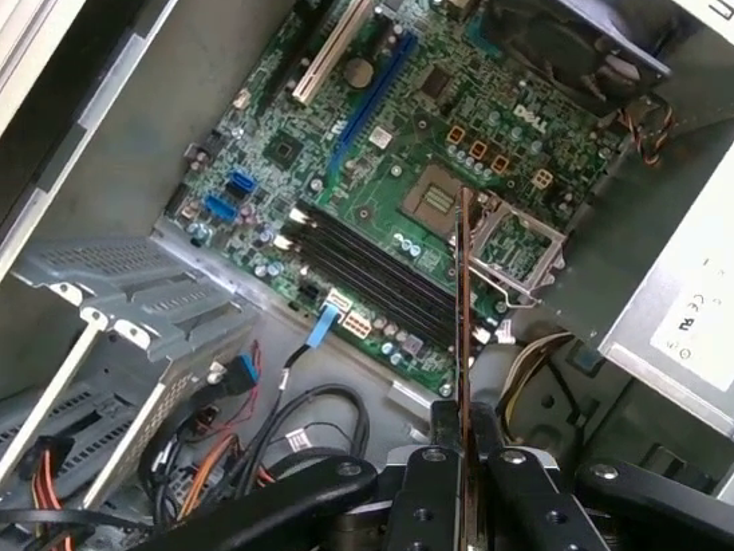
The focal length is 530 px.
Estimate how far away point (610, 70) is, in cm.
26.5
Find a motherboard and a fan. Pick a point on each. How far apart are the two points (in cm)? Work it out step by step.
Motherboard: pixel (379, 106), depth ~ 37.0 cm
Fan: pixel (576, 16), depth ~ 23.3 cm
Offset across the image ~ 9.9 cm
Depth offset = 37.0 - 23.3 = 13.7 cm
Total distance = sqrt(offset across the image**2 + depth offset**2) = sqrt(9.9**2 + 13.7**2) = 16.9 cm
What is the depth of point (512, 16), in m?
0.274
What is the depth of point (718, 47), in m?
0.228
